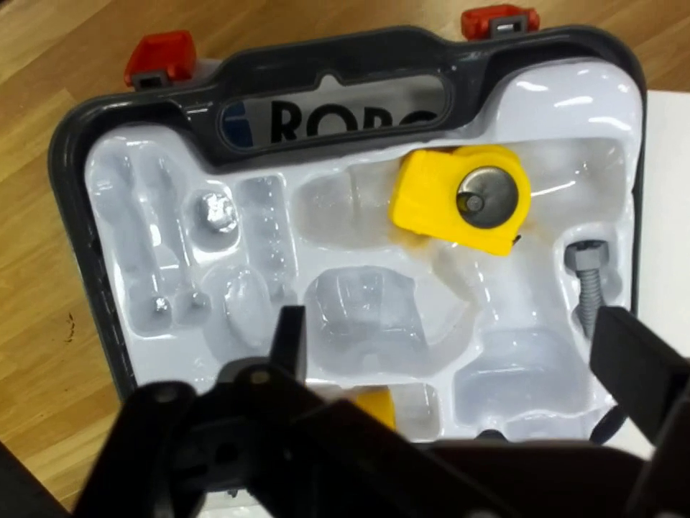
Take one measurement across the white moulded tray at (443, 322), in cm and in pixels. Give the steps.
Physical span ≈ 26.5 cm
Edges: (107, 265), (633, 247)
Span in the image = √((633 − 107)² + (265 − 247)²) = 526 px
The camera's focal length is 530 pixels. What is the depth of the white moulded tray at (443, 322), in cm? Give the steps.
Distance = focal length × physical span / span in the image = 530 × 26.5 / 526 = 26.7 cm
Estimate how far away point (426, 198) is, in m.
0.261
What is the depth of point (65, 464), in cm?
51.8
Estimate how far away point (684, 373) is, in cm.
12.2
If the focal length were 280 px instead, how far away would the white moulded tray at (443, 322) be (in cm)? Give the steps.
Distance = focal length × physical span / span in the image = 280 × 26.5 / 526 = 14.1 cm
